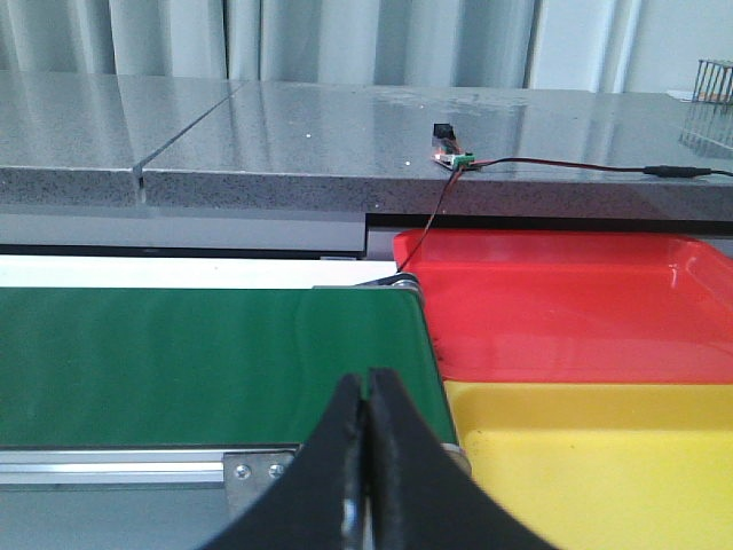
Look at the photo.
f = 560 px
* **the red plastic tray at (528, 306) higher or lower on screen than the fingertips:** higher
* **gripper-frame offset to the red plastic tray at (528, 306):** 14.7 cm to the right, 15.1 cm down and 37.8 cm forward
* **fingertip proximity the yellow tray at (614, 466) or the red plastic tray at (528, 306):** the yellow tray
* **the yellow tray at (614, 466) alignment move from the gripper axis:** 14.8 cm to the right and 16.6 cm down
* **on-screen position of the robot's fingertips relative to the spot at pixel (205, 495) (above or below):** above
